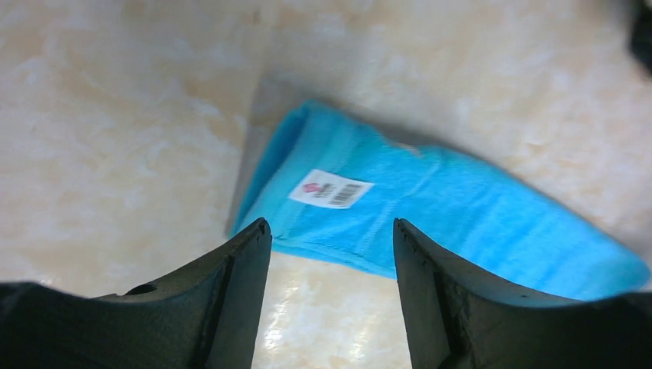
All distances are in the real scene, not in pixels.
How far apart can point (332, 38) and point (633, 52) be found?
250 mm

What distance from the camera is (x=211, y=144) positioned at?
7.82 inches

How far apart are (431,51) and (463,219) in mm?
140

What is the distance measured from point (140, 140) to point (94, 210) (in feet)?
0.17

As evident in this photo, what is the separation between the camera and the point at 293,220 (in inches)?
8.67

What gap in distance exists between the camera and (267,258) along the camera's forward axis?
0.14m

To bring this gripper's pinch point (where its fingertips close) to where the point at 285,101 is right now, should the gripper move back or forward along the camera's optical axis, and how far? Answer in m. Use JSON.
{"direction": "forward", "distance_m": 0.051}

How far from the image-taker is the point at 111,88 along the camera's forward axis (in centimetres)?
17.0

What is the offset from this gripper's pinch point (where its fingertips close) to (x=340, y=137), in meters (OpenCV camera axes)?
(0.005, -0.045, 0.028)

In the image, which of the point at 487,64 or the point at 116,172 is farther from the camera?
the point at 487,64

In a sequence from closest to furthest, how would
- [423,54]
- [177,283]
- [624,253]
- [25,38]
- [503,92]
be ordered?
[177,283] → [25,38] → [423,54] → [503,92] → [624,253]

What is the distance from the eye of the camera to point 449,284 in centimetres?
8.0

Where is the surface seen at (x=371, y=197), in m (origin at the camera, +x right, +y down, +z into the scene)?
(0.028, 0.009, 0.230)

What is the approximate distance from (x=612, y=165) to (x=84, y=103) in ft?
1.41

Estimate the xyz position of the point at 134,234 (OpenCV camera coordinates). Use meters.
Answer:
(-0.125, 0.032, 0.210)

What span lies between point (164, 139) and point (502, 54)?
228 millimetres

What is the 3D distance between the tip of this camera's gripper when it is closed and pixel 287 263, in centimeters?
12.0

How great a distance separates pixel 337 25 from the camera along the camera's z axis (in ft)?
0.62

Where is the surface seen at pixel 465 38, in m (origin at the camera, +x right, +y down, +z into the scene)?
(0.088, -0.096, 0.216)

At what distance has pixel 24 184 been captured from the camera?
0.18 meters

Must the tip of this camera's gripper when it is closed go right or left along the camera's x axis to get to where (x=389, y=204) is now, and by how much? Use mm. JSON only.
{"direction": "right", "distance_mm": 42}

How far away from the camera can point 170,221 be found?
21.3 cm

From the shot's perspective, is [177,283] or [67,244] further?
[67,244]

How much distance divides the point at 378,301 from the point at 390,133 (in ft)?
0.54

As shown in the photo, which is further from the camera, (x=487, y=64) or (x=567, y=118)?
(x=567, y=118)

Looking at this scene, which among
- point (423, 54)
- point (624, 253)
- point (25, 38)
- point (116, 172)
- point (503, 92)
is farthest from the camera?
point (624, 253)

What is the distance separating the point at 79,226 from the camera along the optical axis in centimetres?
19.7
